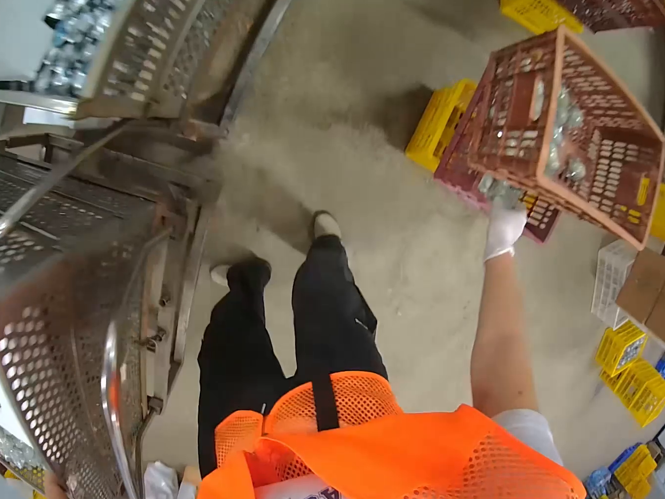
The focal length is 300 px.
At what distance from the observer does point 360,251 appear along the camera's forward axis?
3.896 feet

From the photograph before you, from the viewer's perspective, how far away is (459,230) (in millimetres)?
1137

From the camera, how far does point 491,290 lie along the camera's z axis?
1.335ft

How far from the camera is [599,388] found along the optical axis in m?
1.753

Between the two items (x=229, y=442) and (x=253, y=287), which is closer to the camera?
(x=229, y=442)

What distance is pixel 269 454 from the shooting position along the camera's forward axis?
0.269 metres

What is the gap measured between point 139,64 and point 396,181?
3.084ft

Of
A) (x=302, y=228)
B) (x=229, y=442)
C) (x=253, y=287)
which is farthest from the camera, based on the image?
(x=302, y=228)

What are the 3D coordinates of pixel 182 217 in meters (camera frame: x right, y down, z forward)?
(-0.353, -0.080, 0.652)

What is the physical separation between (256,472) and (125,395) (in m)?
0.584

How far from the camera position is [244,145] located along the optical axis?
1.039 meters

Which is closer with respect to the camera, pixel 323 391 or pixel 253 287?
pixel 323 391

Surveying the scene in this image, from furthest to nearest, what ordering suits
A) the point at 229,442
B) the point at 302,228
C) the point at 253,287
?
the point at 302,228, the point at 253,287, the point at 229,442

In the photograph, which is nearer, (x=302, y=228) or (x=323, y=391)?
(x=323, y=391)

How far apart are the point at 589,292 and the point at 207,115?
2206 mm

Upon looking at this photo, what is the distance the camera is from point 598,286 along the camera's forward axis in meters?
1.322

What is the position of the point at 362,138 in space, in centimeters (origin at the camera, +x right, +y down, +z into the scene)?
(10.9, -40.5, 105.7)

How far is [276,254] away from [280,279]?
0.107m

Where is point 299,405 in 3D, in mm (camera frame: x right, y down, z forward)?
(-49, 228, 402)

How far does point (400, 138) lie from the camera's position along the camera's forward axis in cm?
104.1

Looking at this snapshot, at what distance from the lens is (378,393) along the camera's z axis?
0.431 m

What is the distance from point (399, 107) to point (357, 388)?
965mm

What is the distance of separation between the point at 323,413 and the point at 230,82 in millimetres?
1013
